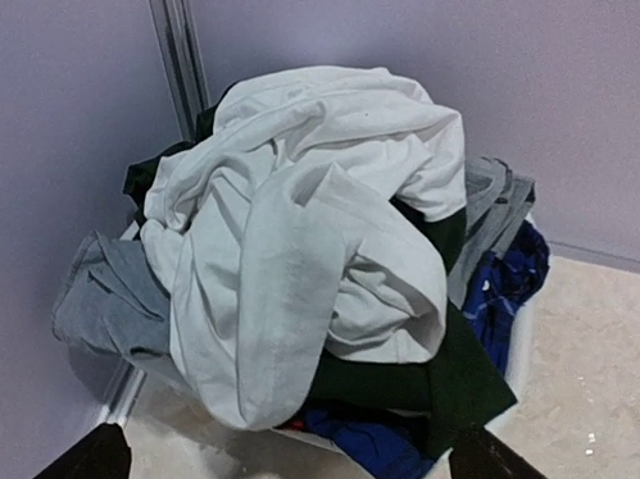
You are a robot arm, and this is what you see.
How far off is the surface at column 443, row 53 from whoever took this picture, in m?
0.387 m
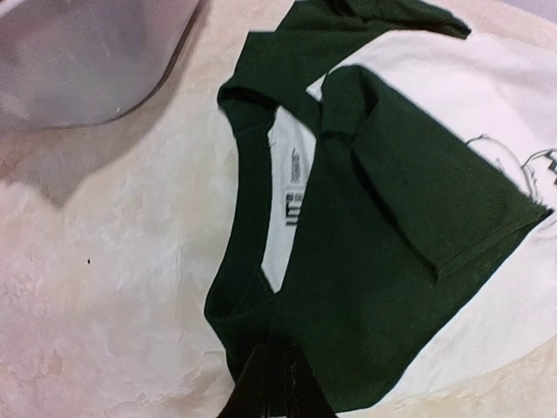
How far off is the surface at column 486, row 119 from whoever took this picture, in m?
0.216 m
